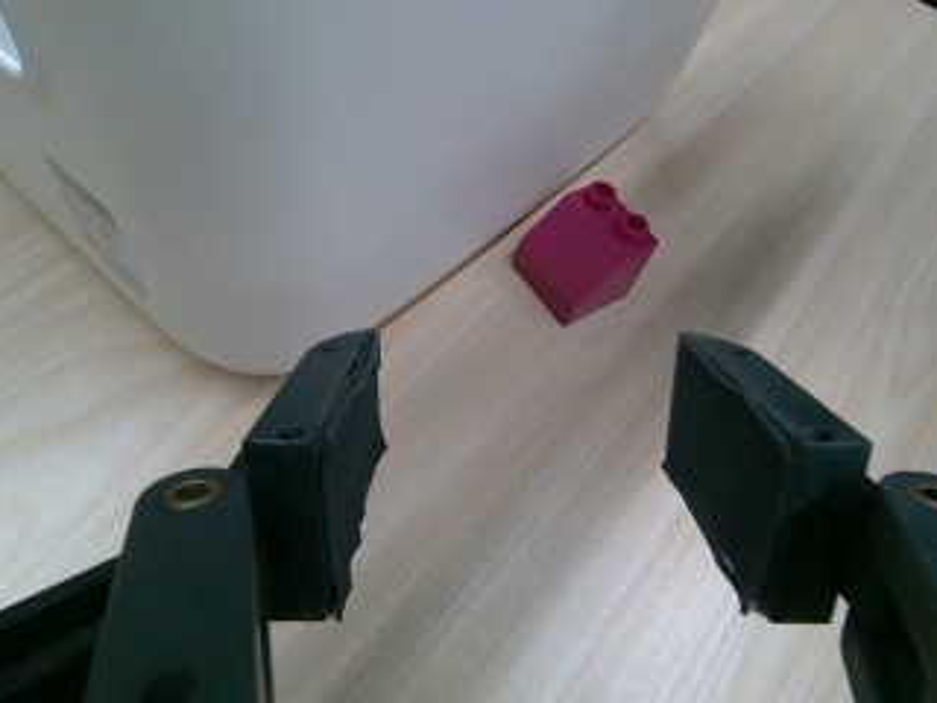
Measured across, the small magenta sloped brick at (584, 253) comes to 1.5 inches.
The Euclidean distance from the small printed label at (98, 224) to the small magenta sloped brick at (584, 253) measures 5.4 inches.
